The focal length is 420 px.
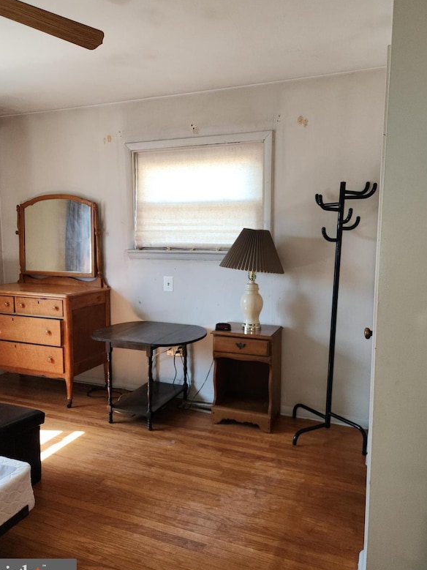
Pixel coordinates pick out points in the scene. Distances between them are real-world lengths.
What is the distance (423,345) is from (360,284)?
1.59 m

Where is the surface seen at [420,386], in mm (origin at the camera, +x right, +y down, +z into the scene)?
(617, 304, 1272)

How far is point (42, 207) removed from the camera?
11.9 ft

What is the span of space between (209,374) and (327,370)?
2.94 feet

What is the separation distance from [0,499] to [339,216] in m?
2.20

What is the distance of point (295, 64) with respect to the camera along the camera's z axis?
2571 mm

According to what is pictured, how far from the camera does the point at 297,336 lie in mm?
2995

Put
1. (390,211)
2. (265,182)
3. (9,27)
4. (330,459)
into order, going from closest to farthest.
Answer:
(390,211) → (9,27) → (330,459) → (265,182)

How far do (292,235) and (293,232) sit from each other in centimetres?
2

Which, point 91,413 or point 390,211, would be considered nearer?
point 390,211

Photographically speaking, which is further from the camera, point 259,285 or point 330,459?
point 259,285

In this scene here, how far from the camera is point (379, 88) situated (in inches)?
104

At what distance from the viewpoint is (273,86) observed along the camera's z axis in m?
2.87

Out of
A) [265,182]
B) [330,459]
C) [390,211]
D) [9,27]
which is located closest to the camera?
[390,211]

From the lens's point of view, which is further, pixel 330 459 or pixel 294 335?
pixel 294 335

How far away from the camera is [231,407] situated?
291cm

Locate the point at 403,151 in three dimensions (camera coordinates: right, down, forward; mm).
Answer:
(550, -387, 1221)

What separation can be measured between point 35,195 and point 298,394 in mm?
2769

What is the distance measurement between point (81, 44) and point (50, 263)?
7.29ft

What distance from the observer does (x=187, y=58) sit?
2465 millimetres

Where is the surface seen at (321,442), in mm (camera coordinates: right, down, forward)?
(680, 991, 2682)

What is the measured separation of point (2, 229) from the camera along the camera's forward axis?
12.7 feet

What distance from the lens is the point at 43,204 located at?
11.9 feet
